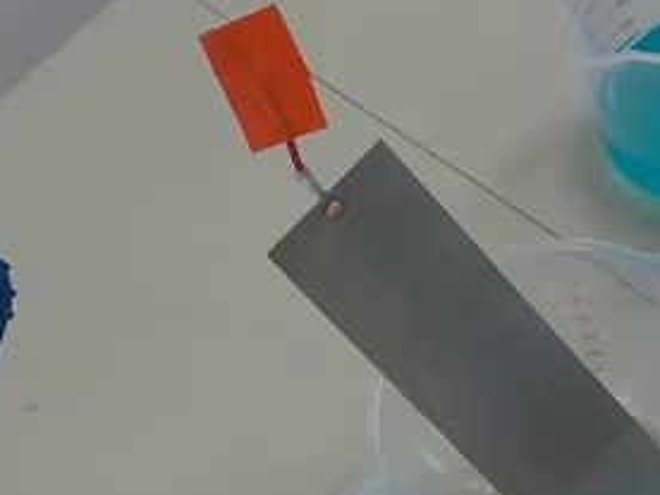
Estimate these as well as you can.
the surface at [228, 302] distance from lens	15.7 inches
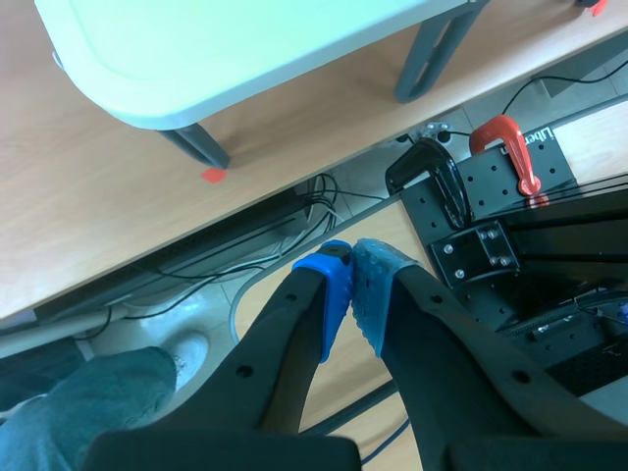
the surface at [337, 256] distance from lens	4.6 inches
